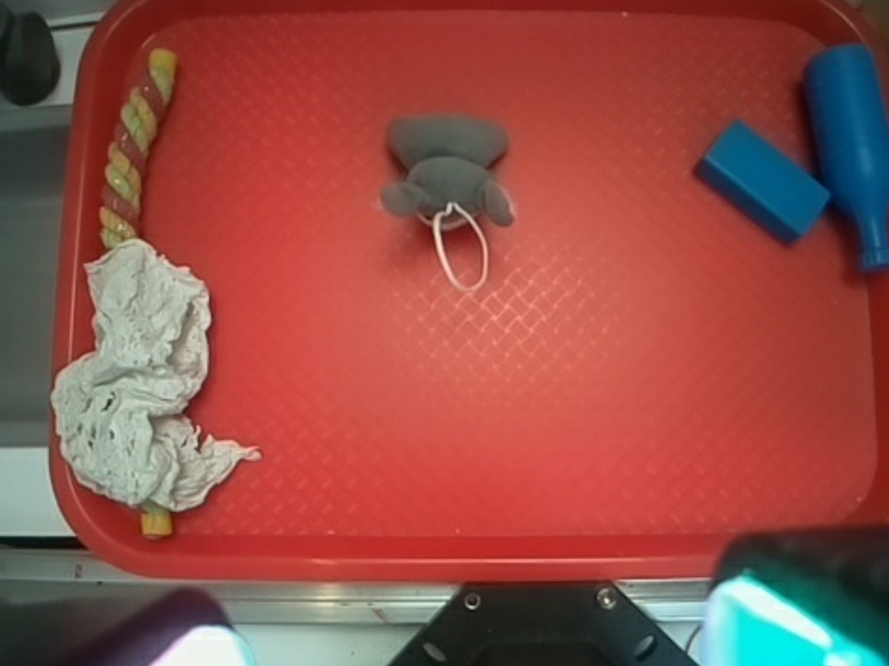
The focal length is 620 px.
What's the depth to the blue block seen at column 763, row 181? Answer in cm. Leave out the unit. 30.6
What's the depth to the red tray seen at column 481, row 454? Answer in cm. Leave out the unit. 30.7
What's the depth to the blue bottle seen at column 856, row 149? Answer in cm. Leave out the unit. 29.5
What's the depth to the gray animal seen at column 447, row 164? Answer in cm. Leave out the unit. 29.2
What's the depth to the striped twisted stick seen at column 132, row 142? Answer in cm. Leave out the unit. 30.7
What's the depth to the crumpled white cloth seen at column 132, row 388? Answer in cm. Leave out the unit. 28.4
